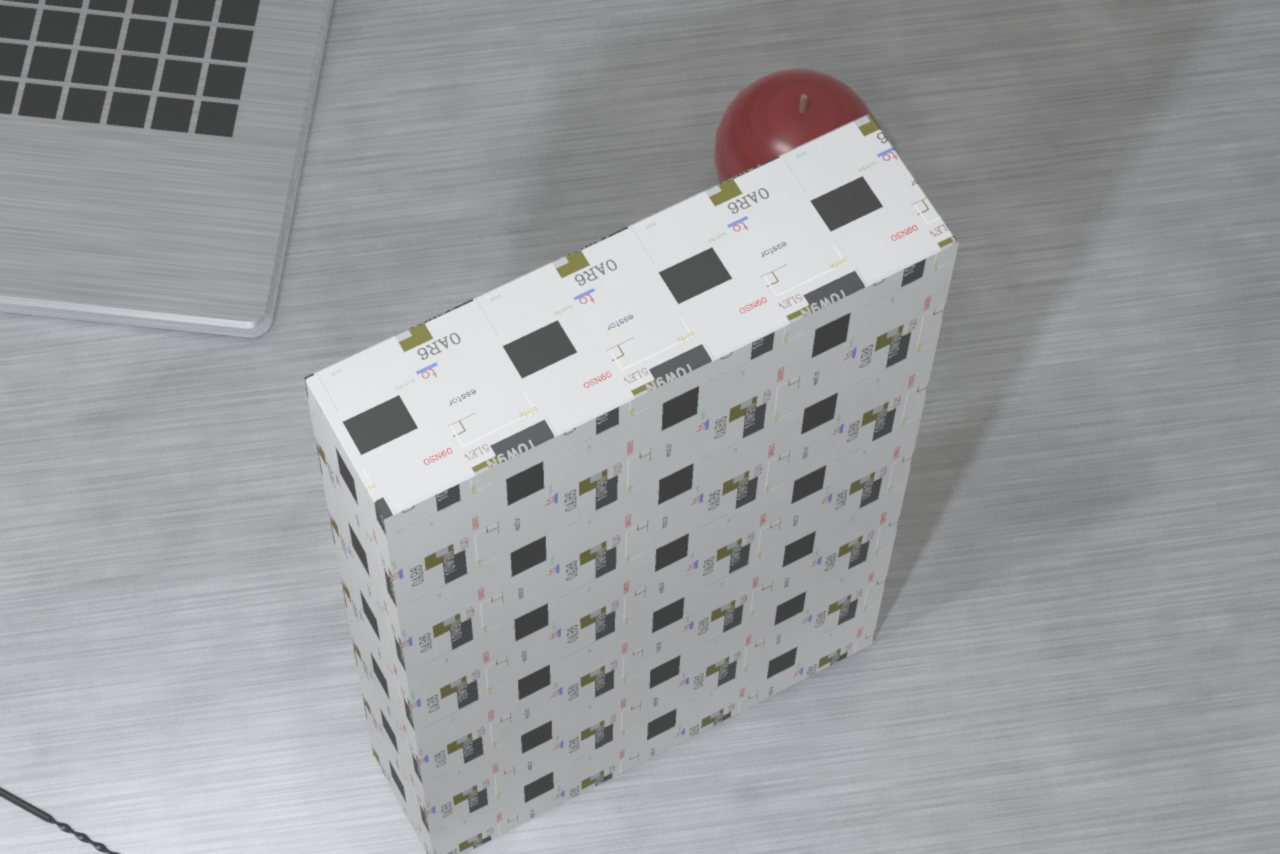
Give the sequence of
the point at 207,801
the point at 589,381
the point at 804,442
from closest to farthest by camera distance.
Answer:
the point at 589,381 < the point at 804,442 < the point at 207,801

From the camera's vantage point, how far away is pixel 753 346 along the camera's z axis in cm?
89.5

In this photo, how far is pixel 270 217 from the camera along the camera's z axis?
4.135ft

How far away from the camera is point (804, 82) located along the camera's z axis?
1235 mm

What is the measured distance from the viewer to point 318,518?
3.975ft

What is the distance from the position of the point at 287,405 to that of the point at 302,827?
18.2 centimetres

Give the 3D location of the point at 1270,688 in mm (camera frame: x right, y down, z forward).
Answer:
(248, 103, 1184)

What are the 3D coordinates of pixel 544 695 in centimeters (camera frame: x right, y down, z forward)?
(-3.3, 9.4, 105.0)

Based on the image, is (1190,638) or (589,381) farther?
(1190,638)

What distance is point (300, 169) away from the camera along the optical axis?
128.0 centimetres

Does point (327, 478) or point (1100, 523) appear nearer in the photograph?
point (327, 478)

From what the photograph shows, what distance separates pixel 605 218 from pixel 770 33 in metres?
0.119

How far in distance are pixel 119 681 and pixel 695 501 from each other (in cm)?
31.2

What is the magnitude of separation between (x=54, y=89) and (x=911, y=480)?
1.317 ft

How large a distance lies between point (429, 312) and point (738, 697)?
0.219 m

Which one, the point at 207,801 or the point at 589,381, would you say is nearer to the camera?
the point at 589,381

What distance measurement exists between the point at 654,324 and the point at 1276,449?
42.6 centimetres

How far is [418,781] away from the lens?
42.06 inches

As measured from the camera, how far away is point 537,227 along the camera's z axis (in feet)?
4.179

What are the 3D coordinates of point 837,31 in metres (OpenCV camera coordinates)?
(0.087, -0.173, 1.321)

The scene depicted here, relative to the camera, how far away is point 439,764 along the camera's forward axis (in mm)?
1054

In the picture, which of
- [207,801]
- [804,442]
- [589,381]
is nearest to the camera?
[589,381]

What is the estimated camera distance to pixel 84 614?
1.191m
